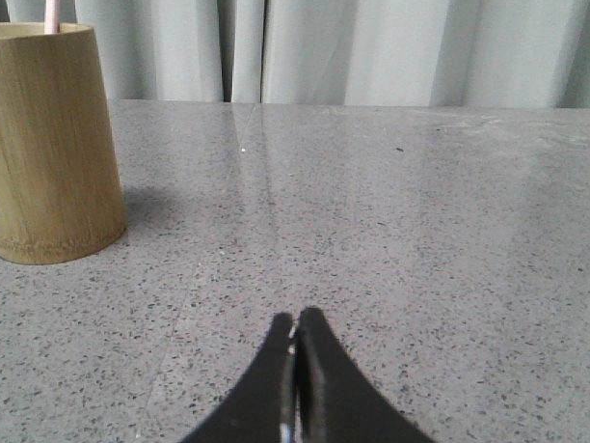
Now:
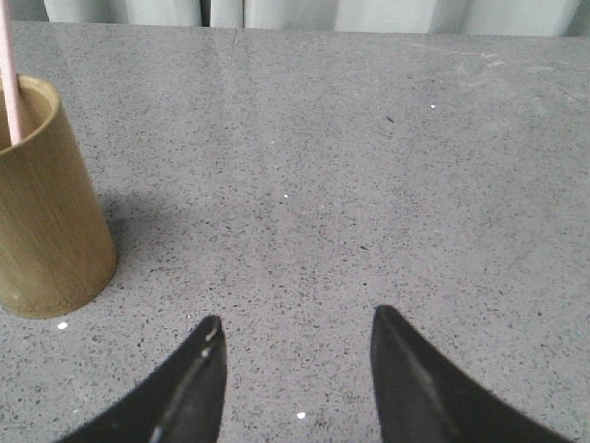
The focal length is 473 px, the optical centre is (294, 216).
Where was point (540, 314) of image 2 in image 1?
[580, 269]
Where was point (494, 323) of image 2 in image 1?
[531, 275]
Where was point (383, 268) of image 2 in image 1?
[403, 237]
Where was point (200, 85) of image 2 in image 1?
[219, 130]
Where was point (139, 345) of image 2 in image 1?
[139, 284]
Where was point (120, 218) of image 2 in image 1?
[133, 202]
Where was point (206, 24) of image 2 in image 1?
[228, 100]
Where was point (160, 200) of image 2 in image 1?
[174, 192]
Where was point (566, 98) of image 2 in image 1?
[568, 139]
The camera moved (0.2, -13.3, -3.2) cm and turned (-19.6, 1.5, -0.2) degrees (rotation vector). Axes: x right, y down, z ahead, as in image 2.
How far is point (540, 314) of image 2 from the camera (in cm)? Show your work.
Same point in image 1: (580, 269)
Lens distortion: small
Corrected for the turn = (580, 269) rotated by (19.6, -1.5, 0.2) degrees = (569, 106)
Shift in y = 106 − 314 = -208 px
Pixels from centre = 106 − 216 = -110 px
Depth = (focal length × move down − pixels from centre × move ahead) / shift = (473 × (-13.3) − (-110) × (-3.2)) / (-208) = (-6290.9 − 352) / (-208) = -6642.9 / (-208) = 31.9 cm
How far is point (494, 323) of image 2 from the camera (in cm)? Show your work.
Same point in image 1: (531, 275)
Lens distortion: small
Corrected for the turn = (531, 275) rotated by (19.6, -1.5, 0.2) degrees = (519, 112)
Shift in y = 112 − 323 = -211 px
Pixels from centre = 112 − 216 = -104 px
Depth = (focal length × move down − pixels from centre × move ahead) / shift = (473 × (-13.3) − (-104) × (-3.2)) / (-211) = (-6290.9 − 332.8) / (-211) = -6623.7 / (-211) = 31.4 cm
